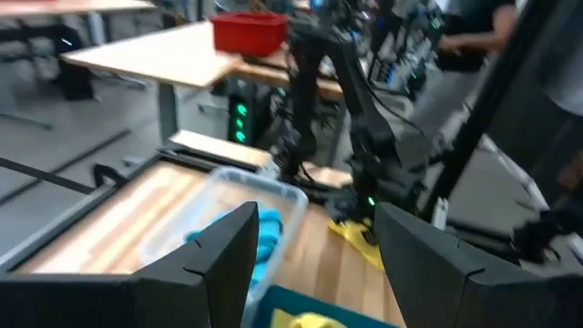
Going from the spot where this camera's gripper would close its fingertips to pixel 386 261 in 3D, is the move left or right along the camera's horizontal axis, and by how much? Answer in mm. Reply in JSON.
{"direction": "right", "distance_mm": 20}

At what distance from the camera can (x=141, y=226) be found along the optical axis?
2.057 feet

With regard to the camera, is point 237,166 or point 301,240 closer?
point 301,240

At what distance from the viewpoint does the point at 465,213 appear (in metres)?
2.219

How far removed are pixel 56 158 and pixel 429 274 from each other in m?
2.674

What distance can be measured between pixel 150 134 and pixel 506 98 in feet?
8.623

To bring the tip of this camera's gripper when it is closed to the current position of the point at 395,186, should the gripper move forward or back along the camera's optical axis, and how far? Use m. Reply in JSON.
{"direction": "forward", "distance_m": 0.412}

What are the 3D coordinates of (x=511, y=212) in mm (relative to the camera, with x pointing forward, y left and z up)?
(2290, -1711, -362)

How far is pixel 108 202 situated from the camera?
2.190 ft

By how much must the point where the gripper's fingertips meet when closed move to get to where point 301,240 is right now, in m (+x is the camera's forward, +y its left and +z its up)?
(0.551, -0.007, -0.145)

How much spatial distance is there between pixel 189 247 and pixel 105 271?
0.580 metres

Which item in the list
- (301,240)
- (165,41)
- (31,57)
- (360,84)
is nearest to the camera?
(360,84)

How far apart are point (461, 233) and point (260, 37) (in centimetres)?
167.6

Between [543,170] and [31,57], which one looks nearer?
[543,170]

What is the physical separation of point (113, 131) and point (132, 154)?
1.433 ft

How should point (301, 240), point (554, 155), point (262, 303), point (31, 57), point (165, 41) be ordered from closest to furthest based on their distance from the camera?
point (262, 303)
point (301, 240)
point (165, 41)
point (554, 155)
point (31, 57)

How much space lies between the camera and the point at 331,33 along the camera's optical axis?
560mm

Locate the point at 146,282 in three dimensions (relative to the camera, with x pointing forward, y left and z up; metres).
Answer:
(0.038, 0.019, -0.015)

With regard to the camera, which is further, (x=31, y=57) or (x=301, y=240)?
(x=31, y=57)

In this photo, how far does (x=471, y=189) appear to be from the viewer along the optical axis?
2528 mm

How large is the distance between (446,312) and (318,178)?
0.810 meters

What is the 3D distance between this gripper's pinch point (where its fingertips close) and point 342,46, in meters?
0.491

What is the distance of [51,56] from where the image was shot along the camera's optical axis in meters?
3.172

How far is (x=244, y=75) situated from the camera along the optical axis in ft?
5.716

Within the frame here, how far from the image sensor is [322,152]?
7.639ft

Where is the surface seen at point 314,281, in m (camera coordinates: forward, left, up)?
(0.576, -0.042, -0.224)

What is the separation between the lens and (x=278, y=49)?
2.078 m
